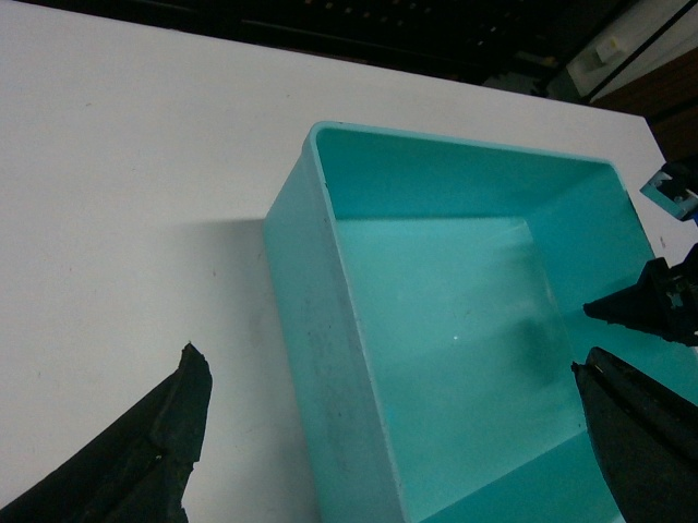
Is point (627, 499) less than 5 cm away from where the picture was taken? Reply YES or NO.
NO

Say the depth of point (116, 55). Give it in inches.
11.5 in

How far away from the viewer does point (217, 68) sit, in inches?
13.1 in

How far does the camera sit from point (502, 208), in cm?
42.1 cm

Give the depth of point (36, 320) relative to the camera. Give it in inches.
8.6 in

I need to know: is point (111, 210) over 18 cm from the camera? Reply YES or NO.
YES

